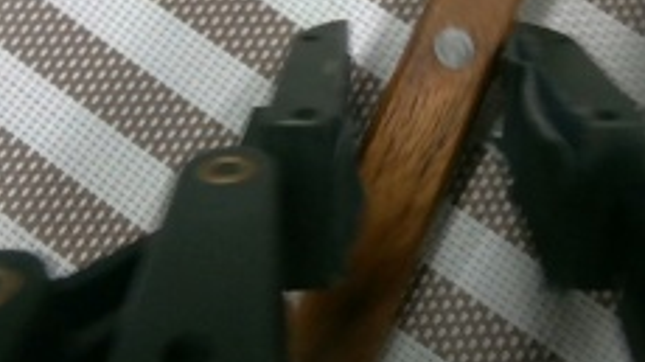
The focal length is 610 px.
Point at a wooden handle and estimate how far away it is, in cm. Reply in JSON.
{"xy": [343, 318], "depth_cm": 9.2}
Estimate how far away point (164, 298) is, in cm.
5.5
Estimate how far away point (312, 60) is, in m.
0.091
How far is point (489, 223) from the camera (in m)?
0.107
